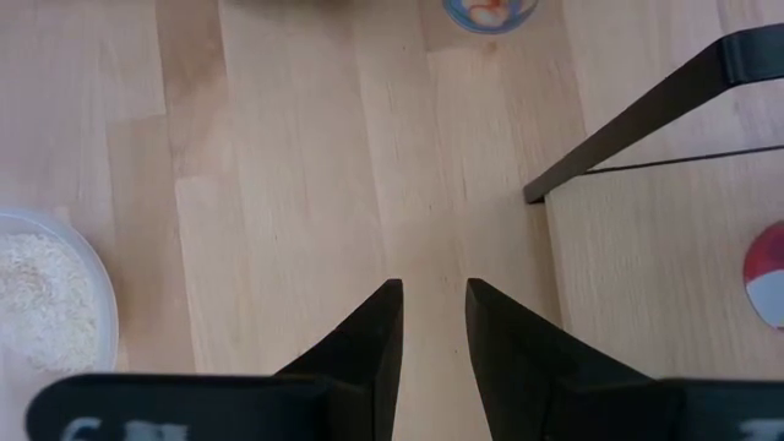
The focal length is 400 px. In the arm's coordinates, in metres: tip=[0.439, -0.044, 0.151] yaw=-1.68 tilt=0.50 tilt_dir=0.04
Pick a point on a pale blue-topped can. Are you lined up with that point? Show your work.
Pale blue-topped can: at (474, 17)
Where the gripper would land: (431, 288)
Offset right in the image ≈ 0.032 m
Offset up in the image ≈ 0.176 m
Image right, in the arm's axes = (cos(yaw), sin(yaw)) = (cos(-1.68), sin(-1.68)) = (-0.109, -0.994)
Image up, in the arm's axes = (-sin(yaw), cos(yaw)) = (0.994, -0.109)
Move = offset right × image right + offset up × image up = 0.032 × (-0.109, -0.994) + 0.176 × (0.994, -0.109) = (0.171, -0.051) m
New position = tip + move = (0.439, -0.044) + (0.171, -0.051) = (0.610, -0.095) m
Distance to move = √(0.171² + (-0.051)²) = 0.178 m
Lined up (within 0.02 m)? 0.178 ≥ 0.02, so no
